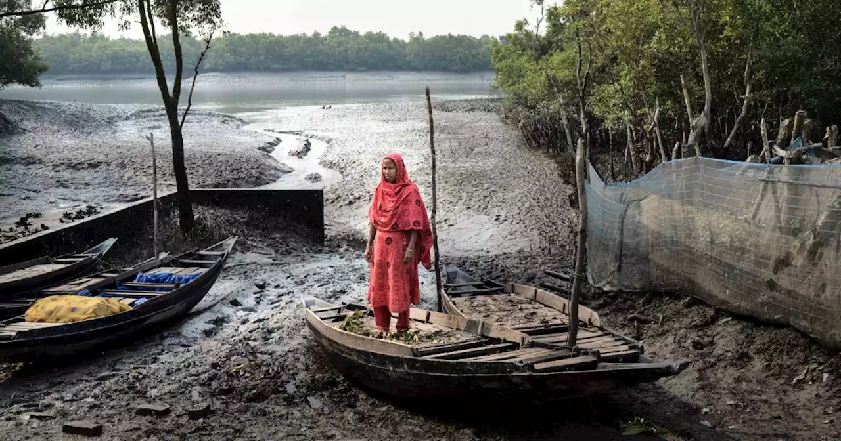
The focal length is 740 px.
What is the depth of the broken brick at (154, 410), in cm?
710.9
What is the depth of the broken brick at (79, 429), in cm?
668.4
